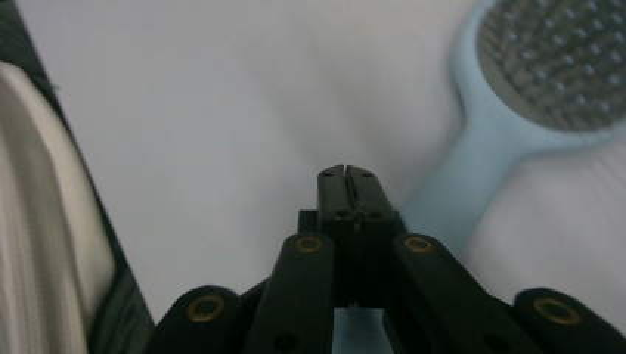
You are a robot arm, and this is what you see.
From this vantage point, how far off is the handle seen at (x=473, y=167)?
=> About 12.0 centimeters
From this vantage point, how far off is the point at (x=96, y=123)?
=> About 13.4 centimeters
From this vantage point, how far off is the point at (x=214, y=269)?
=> About 11.8 centimeters
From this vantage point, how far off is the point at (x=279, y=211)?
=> About 12.3 centimeters
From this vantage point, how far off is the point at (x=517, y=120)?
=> About 12.6 centimeters
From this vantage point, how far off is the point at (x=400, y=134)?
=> About 13.1 centimeters
